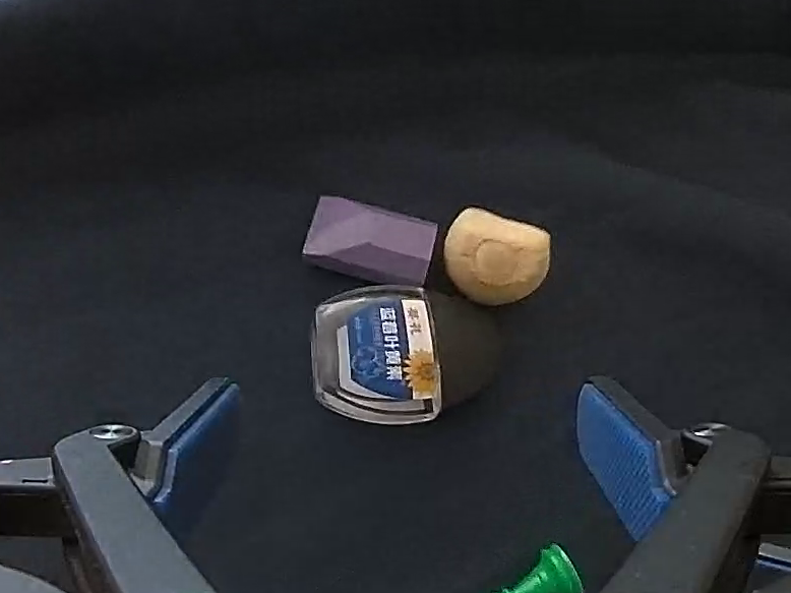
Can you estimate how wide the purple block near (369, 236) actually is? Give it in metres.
about 0.023 metres
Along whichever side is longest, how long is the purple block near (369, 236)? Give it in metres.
about 0.038 metres
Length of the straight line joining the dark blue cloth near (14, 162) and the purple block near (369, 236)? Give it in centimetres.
about 11.4 centimetres
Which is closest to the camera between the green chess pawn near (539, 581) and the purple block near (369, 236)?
the green chess pawn
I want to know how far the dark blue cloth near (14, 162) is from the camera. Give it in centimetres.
about 21.4 centimetres
